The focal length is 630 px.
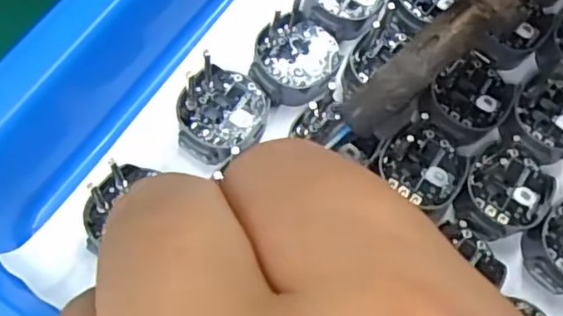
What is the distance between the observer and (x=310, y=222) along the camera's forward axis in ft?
0.258

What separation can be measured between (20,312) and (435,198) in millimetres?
118

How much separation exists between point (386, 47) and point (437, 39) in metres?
0.041

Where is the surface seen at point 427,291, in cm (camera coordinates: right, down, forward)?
(1.5, 1.4, 6.7)

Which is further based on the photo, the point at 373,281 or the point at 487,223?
the point at 487,223

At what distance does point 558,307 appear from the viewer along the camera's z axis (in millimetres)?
191

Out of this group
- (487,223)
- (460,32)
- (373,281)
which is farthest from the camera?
(487,223)

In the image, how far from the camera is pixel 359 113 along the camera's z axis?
17.5 centimetres

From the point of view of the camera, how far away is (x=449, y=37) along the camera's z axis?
165 millimetres

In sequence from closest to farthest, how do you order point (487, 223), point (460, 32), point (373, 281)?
point (373, 281) < point (460, 32) < point (487, 223)

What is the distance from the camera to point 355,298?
0.214 feet

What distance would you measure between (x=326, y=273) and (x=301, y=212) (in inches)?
0.51

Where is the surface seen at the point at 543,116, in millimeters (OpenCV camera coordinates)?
(83, -13, 202)

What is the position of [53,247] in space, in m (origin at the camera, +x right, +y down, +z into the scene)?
(-0.065, 0.025, 0.179)

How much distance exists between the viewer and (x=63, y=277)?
0.175 meters

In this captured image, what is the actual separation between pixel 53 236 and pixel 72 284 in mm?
16

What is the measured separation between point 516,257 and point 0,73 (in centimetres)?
15.9

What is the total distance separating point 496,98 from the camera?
0.202 meters

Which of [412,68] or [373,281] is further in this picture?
[412,68]

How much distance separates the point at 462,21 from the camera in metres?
0.163

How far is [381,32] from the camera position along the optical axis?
20.5 centimetres

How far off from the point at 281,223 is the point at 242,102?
116mm

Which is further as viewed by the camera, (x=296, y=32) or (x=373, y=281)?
(x=296, y=32)
